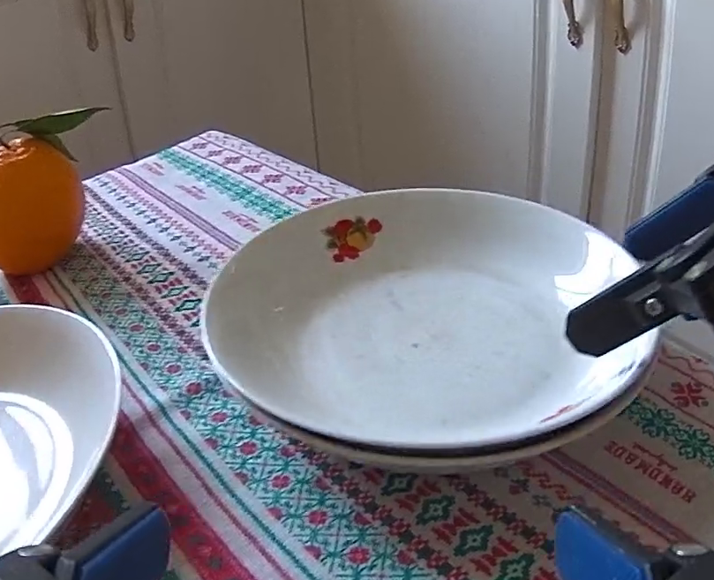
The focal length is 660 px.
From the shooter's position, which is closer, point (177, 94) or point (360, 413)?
point (360, 413)

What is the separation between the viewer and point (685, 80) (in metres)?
0.669

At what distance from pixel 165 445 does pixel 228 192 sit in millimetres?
246

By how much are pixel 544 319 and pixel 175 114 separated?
0.982 meters

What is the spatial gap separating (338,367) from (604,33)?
0.650 meters

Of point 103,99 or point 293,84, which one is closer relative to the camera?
point 103,99

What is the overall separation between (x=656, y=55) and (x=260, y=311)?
2.091 feet

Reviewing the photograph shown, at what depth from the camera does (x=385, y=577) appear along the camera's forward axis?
0.623ft

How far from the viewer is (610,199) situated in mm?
827

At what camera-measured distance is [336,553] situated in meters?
0.199

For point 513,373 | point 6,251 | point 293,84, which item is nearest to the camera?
point 513,373

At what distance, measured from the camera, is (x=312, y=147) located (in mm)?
1336

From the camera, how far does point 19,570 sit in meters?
0.084

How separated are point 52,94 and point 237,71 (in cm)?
34.6

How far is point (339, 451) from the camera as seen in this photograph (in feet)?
0.642

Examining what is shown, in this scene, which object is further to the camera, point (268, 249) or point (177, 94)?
point (177, 94)

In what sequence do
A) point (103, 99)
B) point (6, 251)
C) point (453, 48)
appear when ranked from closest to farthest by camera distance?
point (6, 251), point (453, 48), point (103, 99)

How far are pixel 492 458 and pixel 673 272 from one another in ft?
0.252

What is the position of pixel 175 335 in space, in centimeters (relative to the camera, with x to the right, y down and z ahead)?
(-8.8, 2.1, 31.0)

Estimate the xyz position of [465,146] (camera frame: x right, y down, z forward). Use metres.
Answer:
(0.167, -0.226, 1.003)

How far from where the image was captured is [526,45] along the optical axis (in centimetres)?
82.0

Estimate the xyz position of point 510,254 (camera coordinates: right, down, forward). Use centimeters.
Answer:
(7.4, -1.8, 31.3)

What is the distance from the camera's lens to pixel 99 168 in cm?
105.8
